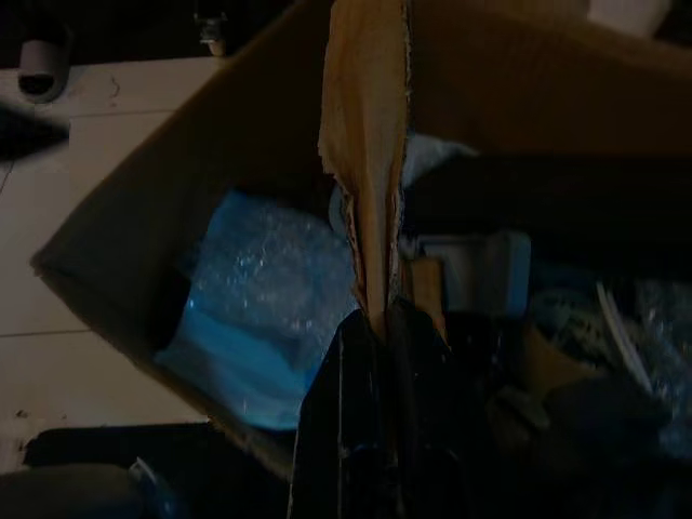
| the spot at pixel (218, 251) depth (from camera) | 0.296 m |
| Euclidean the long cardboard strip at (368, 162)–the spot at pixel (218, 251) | 0.218 m |
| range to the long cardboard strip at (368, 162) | 0.098 m |
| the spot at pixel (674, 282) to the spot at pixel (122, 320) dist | 0.307 m |
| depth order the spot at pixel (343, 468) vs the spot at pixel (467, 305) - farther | The spot at pixel (467, 305) |
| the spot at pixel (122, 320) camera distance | 0.260 m |
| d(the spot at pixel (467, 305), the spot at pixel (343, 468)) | 0.204 m |
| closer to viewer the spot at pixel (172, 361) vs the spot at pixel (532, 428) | The spot at pixel (532, 428) |
